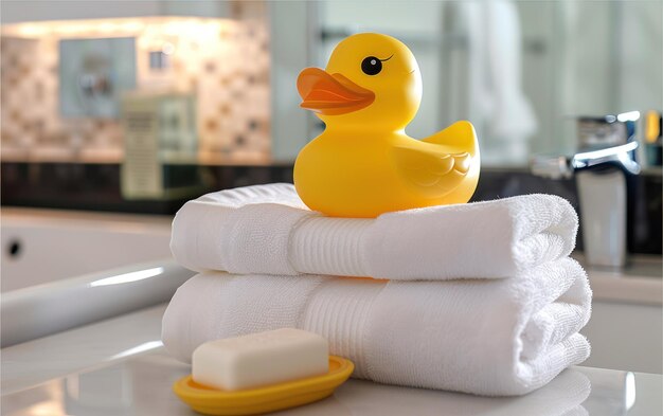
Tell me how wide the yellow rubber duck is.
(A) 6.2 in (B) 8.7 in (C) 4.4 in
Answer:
C
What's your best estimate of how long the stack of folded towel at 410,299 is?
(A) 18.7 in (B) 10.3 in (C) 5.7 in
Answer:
B
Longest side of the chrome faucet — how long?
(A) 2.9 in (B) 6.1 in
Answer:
B
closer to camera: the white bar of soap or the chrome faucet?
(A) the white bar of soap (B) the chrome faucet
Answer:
A
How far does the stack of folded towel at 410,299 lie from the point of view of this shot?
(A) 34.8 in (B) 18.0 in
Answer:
A
